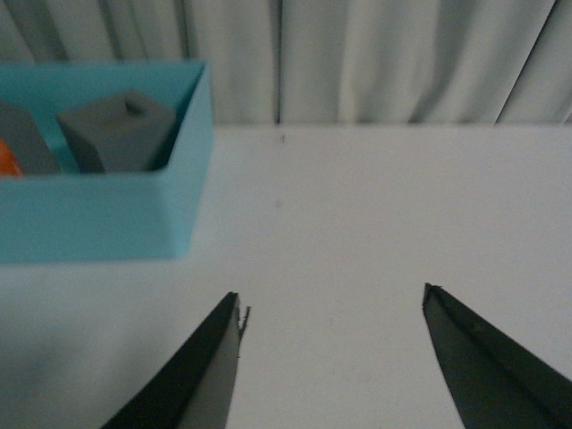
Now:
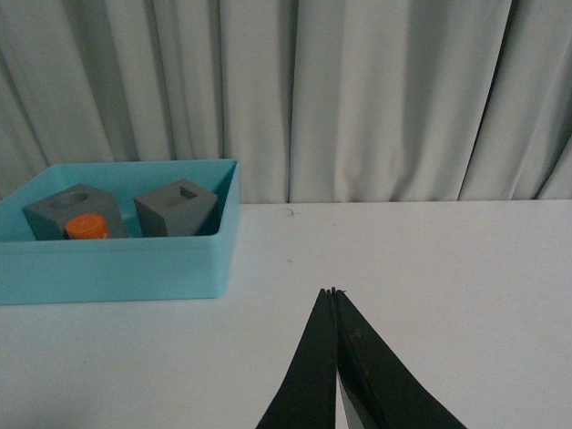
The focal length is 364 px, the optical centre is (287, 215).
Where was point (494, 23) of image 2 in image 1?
out of view
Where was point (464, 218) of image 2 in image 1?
[506, 145]
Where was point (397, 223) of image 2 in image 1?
[421, 152]
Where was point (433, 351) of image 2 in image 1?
hidden
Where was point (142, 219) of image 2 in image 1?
[72, 146]
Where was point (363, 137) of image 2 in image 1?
[383, 31]
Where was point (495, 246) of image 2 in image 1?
[551, 183]
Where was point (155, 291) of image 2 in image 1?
[87, 250]
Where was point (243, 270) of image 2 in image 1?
[216, 216]
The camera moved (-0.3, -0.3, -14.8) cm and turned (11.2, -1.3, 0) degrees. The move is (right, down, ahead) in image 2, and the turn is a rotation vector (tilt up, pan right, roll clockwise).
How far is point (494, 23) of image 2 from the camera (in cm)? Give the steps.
Same point in image 1: out of view, so can't triangulate
Estimated depth ≈ 50.8 cm
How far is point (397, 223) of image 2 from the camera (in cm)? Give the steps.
Same point in image 1: (421, 152)
Lens distortion: small
With the camera's turn undone = (421, 152) rotated by (-11.2, 1.3, 0) degrees = (428, 224)
Shift in x = 428 - 397 = 31 px
Pixels from centre = 428 - 287 = 141 px
Depth = (focal length * move right - pixels from centre * move ahead) / shift = (364 * (-0.3) - 141 * (-14.8)) / 31 = (-109.2 - (-2086.8)) / 31 = 1977.6 / 31 = 63.8 cm
